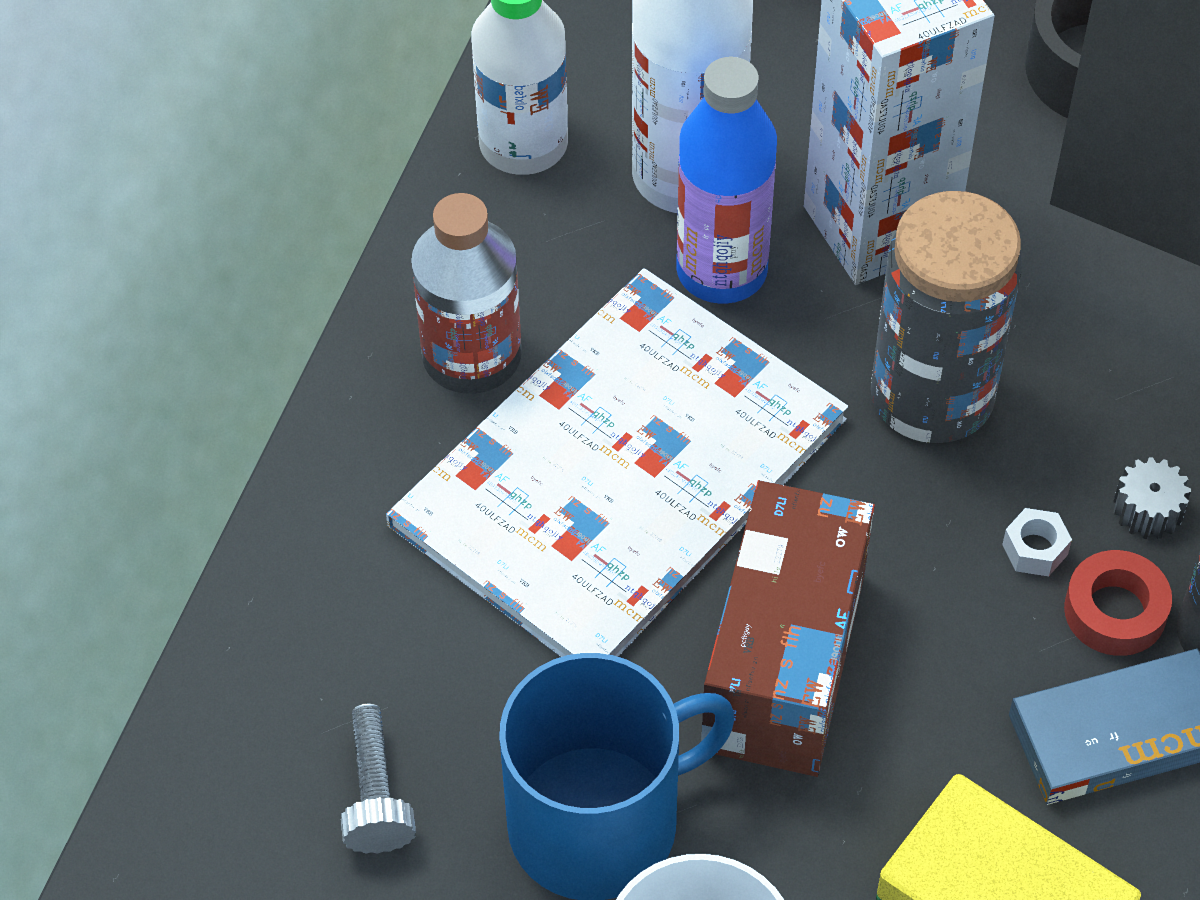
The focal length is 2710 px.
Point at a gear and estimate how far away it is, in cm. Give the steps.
Location: (1151, 498)
Edge pixels: (1140, 532), (1164, 459)
Apparent span = √((1164 - 1140)² + (532 - 459)²) = 77 px
Physical span ≈ 4.4 cm
Depth = focal length · physical span / apparent span = 2710 · 4.4 / 77 = 154.9 cm
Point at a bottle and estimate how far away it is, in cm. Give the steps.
Location: (467, 298)
Edge pixels: (415, 298), (517, 288)
Apparent span = √((517 - 415)² + (298 - 288)²) = 102 px
Physical span ≈ 5.8 cm
Depth = focal length · physical span / apparent span = 2710 · 5.8 / 102 = 154.1 cm
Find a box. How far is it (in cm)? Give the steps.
Location: (1112, 726)
Edge pixels: (1101, 674), (1130, 781)
Apparent span = √((1130 - 1101)² + (781 - 674)²) = 111 px
Physical span ≈ 6.0 cm
Depth = focal length · physical span / apparent span = 2710 · 6.0 / 111 = 146.5 cm
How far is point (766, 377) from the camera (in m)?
1.583
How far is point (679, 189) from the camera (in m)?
1.574
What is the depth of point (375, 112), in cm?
218.1
